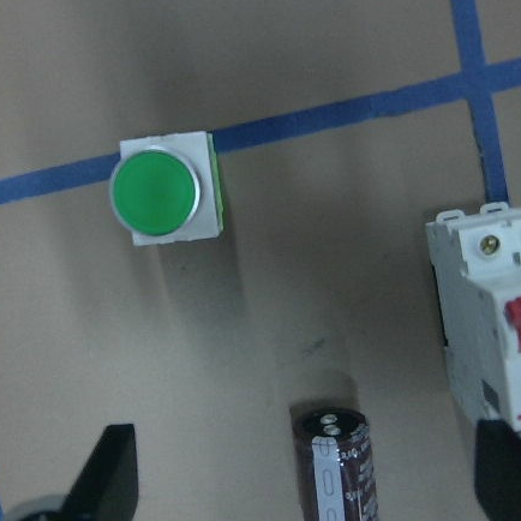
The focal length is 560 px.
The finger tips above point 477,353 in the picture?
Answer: no
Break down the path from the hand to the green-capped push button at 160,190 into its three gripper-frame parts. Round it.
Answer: left by 2 in, up by 3 in, forward by 1 in
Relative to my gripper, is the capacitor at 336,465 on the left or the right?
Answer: right
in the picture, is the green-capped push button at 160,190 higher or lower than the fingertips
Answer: higher
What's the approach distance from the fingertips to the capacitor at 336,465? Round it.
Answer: 2 in
